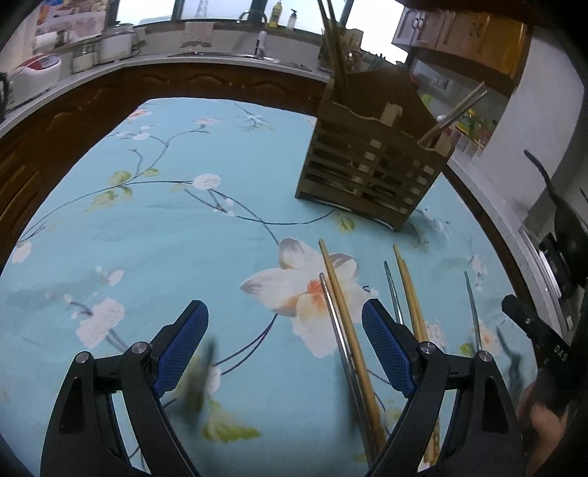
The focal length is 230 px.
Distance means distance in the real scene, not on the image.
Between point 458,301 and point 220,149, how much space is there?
0.377 m

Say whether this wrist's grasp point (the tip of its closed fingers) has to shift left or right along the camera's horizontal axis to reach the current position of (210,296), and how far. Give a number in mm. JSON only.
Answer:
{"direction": "left", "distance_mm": 53}

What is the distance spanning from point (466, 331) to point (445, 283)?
0.227ft

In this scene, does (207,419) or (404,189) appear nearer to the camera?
(207,419)

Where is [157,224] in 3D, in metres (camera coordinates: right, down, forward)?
(-0.115, -0.016, 0.186)

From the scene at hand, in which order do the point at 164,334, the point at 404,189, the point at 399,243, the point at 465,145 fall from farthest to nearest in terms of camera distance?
the point at 465,145, the point at 399,243, the point at 404,189, the point at 164,334

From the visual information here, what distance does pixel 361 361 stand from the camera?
147mm

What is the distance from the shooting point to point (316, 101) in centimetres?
104.7

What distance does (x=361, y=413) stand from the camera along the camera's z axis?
120 millimetres

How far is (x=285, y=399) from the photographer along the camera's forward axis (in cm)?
12.1

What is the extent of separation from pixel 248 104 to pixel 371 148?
1.224ft

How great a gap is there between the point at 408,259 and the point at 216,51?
1.761 metres

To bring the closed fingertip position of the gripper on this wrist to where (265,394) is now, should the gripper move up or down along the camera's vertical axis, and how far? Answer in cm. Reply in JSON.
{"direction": "down", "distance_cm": 6.3}

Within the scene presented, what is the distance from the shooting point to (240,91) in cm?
99.2

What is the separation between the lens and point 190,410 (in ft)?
0.332

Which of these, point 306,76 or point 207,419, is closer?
point 207,419

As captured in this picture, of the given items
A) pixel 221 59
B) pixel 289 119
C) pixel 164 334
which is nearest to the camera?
pixel 164 334

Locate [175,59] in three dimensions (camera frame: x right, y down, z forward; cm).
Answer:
(-55.7, -94.6, 79.5)

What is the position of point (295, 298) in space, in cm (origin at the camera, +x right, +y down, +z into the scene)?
(1.0, 4.5, 17.4)

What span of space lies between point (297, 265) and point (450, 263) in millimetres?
231

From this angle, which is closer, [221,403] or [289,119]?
[221,403]

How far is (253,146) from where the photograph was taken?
317 millimetres

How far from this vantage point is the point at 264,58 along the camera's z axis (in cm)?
116.3

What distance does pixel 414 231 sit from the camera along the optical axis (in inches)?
10.91

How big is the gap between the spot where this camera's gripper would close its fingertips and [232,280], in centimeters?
5.6

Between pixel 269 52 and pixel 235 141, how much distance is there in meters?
1.472

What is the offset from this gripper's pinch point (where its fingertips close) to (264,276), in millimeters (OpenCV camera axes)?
(-14, -6, 50)
